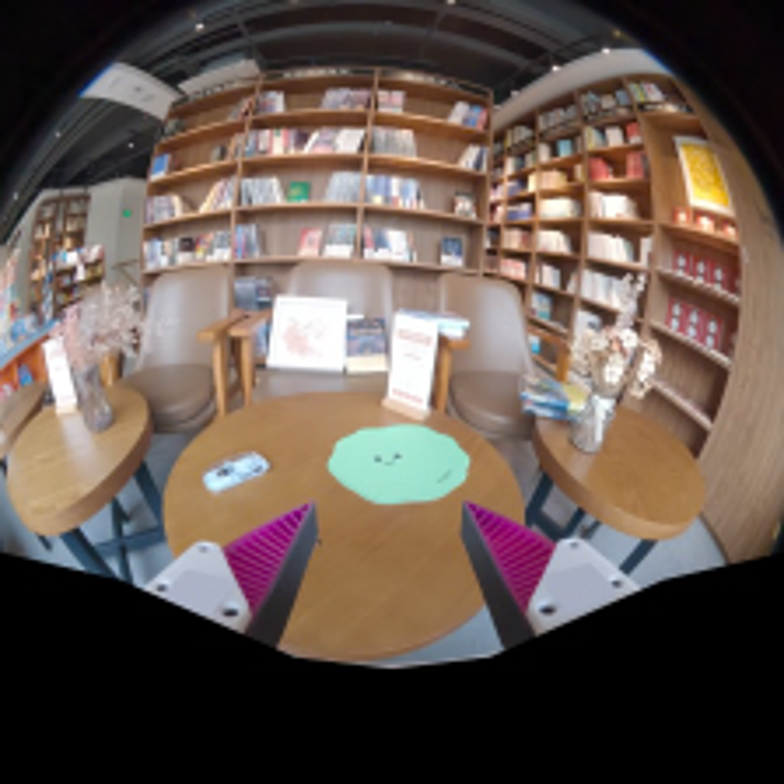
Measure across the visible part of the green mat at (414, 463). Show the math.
Real size ≈ 25.1 cm
Edge pixels: (327, 463), (467, 463)
Size in pixels = 467 - 327 = 140 px
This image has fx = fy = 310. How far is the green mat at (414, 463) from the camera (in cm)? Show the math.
Depth = focal length * real size / size in pixels = 310 * 25.1 / 140 = 55.6 cm
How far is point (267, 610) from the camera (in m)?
0.071
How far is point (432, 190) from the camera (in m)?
1.996
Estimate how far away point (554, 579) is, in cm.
7.5
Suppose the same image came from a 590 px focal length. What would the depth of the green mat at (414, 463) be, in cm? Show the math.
Depth = focal length * real size / size in pixels = 590 * 25.1 / 140 = 105.8 cm
